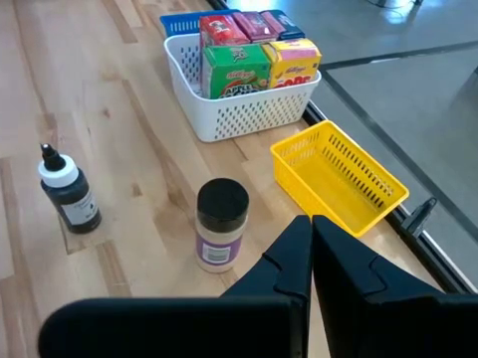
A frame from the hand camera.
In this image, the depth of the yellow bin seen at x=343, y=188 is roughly 46cm.
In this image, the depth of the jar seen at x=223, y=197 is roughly 28cm.
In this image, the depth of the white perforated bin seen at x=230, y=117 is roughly 43cm.
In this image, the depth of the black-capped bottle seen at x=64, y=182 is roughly 28cm.
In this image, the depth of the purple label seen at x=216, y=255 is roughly 32cm.
